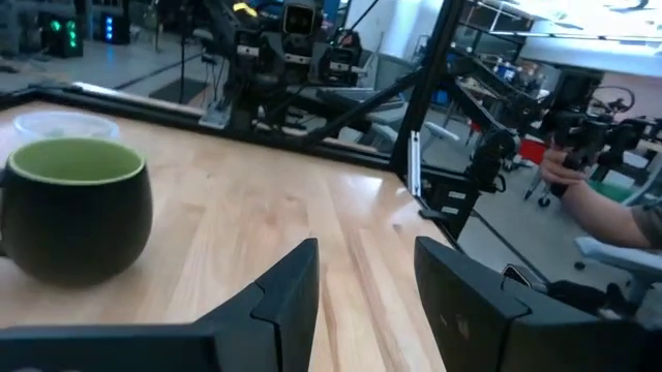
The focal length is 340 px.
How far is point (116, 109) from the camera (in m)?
0.634
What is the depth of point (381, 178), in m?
0.719
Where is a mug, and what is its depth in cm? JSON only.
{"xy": [88, 226], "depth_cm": 24.2}
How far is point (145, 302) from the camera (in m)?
0.279
